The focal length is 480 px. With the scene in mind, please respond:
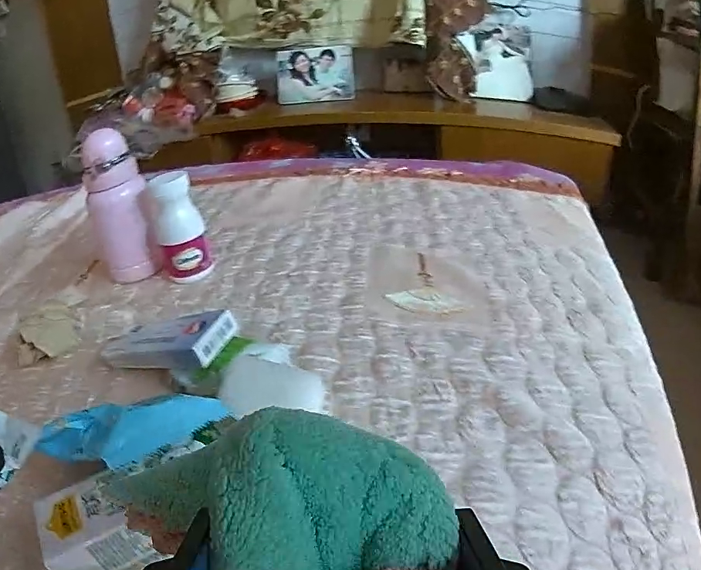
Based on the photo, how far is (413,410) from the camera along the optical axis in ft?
0.971

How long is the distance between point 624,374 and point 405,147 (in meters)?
1.286

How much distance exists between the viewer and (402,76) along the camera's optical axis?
1555mm

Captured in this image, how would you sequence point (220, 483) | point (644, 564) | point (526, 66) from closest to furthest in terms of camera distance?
point (220, 483) → point (644, 564) → point (526, 66)

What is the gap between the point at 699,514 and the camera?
619 mm

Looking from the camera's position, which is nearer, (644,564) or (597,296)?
(644,564)

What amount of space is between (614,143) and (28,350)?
1.455 meters

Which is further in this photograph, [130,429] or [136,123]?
[136,123]

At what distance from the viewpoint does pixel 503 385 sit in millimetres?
310

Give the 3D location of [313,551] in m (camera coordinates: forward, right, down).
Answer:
(0.089, -0.008, 0.055)

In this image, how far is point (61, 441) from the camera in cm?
22.6

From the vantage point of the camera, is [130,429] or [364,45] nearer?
[130,429]

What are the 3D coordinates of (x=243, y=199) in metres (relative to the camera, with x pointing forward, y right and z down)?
(0.648, -0.145, -0.123)

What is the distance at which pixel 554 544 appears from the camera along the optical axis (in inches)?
8.11

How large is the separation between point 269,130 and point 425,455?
1440mm

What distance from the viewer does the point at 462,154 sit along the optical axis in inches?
54.12

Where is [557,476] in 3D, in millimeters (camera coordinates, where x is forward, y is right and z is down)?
(243, 122, 105)

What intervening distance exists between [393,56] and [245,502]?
1.678 m

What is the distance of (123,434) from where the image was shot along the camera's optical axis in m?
0.211

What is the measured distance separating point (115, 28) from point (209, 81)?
60.0 cm

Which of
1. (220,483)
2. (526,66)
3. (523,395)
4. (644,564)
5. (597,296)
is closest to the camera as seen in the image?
(220,483)

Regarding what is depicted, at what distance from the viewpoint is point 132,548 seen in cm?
19.3

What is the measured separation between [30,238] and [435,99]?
1273 mm
